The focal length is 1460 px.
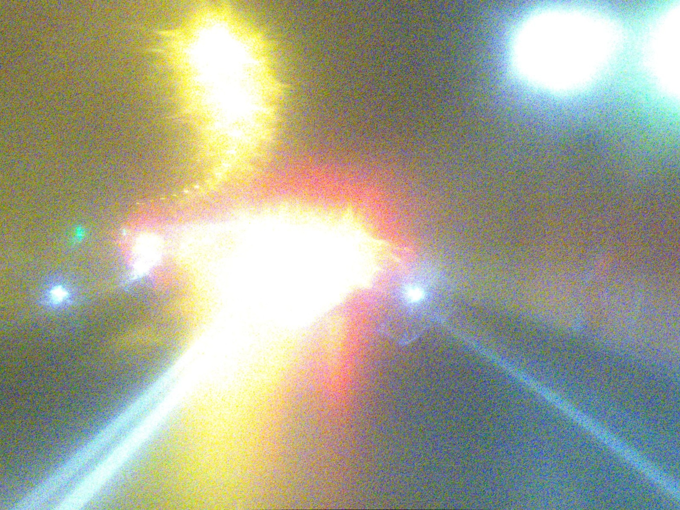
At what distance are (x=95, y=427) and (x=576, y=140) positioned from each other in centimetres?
1150

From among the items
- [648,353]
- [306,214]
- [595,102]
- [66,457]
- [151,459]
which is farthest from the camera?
[306,214]

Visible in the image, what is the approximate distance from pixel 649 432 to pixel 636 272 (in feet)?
24.0

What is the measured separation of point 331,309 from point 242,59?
531cm

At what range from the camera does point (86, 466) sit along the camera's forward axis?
9259mm

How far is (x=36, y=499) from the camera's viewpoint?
26.5ft

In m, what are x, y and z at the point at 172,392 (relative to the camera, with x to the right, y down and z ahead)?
(-1.54, 1.26, 13.47)

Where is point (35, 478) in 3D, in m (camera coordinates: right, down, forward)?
(-1.74, 1.28, 8.39)

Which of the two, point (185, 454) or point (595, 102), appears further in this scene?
point (595, 102)

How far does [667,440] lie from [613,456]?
1.40ft

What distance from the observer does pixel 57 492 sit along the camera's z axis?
8326 millimetres

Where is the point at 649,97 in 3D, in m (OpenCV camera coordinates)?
(3.56, -1.80, 16.69)

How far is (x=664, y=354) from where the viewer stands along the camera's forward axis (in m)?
15.3

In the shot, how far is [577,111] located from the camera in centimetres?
1997

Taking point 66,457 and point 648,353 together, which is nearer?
point 66,457

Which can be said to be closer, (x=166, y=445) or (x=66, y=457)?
(x=66, y=457)

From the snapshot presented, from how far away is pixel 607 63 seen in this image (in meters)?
18.8

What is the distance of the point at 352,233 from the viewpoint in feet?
96.6

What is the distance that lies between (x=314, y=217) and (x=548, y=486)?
68.6 ft

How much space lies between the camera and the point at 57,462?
8.65 meters

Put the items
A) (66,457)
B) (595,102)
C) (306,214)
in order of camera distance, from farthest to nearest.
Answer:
(306,214), (595,102), (66,457)

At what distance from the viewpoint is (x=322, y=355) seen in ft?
96.5

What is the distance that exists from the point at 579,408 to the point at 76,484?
546cm
